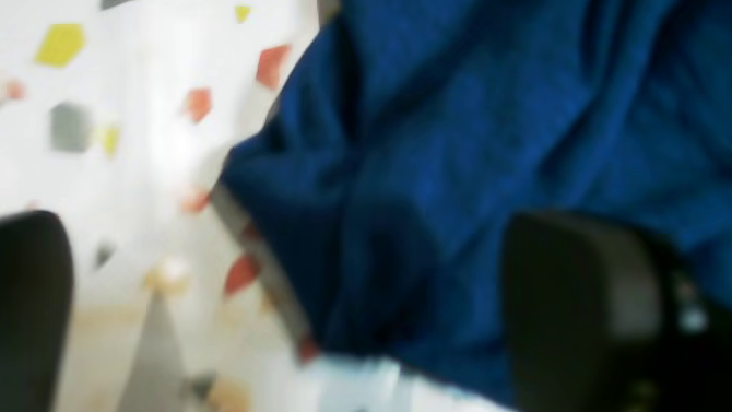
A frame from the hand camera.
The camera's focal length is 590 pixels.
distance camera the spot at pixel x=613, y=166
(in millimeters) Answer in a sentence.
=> I'd say 182 mm.
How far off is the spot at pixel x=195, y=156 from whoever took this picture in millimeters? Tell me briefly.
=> Around 159 mm.
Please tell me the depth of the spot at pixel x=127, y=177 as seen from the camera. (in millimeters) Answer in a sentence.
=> I'd say 153 mm.
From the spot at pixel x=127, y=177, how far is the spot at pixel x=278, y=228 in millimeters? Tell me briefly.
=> Roughly 42 mm.
